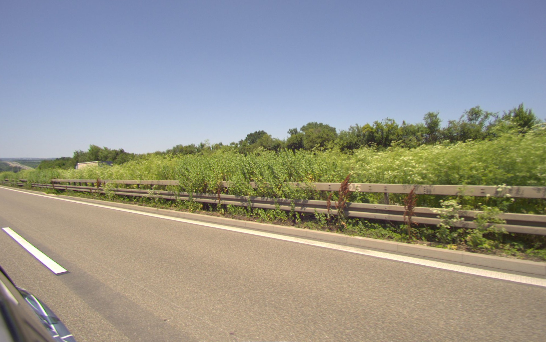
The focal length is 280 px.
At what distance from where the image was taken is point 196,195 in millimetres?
10093

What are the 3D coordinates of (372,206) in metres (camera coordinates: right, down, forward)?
(2.18, 0.75, 5.99)

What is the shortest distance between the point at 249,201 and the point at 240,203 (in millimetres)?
322

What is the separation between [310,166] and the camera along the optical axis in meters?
7.48

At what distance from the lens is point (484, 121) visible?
26921mm

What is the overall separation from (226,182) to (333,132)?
28100 mm

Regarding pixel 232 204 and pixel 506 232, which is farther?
pixel 232 204

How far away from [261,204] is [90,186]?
1592cm

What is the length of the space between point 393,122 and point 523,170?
2854 centimetres

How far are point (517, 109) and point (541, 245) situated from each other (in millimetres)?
26356

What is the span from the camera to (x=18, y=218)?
1029 centimetres

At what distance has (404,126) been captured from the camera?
31.6m

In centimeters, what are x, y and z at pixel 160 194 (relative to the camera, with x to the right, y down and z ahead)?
(-454, 99, 1193)

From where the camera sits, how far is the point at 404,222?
20.3 feet

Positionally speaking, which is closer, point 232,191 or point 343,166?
point 343,166

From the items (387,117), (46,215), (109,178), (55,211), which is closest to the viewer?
(46,215)

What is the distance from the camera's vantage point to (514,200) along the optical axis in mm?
4989

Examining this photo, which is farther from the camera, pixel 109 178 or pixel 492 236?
pixel 109 178

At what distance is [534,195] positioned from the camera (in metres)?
4.56

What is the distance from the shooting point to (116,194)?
47.8ft

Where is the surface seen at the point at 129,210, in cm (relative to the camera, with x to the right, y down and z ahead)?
(-595, 167, 1212)

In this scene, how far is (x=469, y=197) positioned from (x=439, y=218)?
774mm

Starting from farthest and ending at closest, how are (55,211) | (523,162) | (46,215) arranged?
(55,211), (46,215), (523,162)
